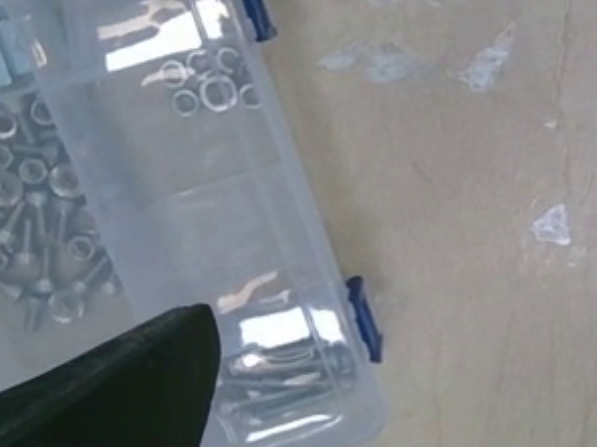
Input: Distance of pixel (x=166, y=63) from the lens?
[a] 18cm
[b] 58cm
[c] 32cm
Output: c
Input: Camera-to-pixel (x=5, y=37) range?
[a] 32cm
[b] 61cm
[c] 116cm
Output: a
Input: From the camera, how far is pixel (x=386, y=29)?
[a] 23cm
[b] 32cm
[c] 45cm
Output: b
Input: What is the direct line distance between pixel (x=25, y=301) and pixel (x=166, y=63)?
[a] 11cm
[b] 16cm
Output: a
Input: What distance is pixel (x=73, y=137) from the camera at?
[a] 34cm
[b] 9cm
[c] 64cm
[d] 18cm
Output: a
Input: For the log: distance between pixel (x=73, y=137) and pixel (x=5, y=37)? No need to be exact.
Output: 4cm
